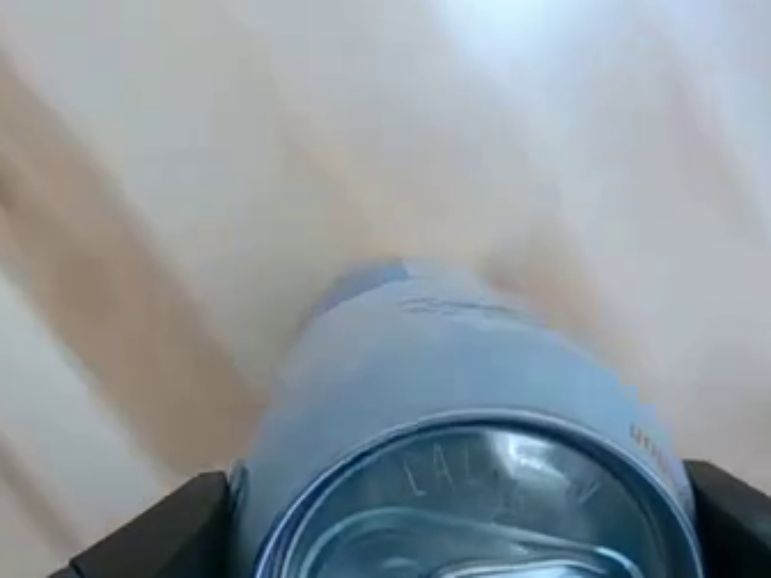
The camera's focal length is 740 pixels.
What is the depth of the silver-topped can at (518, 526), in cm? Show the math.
Physical span ≈ 5.3 cm
Opposite edges: (238, 521), (694, 530)
Span in the image = √((694 − 238)² + (530 − 521)²) = 456 px
Distance from the camera = focal length × physical span / span in the image = 740 × 5.3 / 456 = 8.6 cm
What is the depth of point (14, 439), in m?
0.216
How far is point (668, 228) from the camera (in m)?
0.186
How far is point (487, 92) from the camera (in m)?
0.182
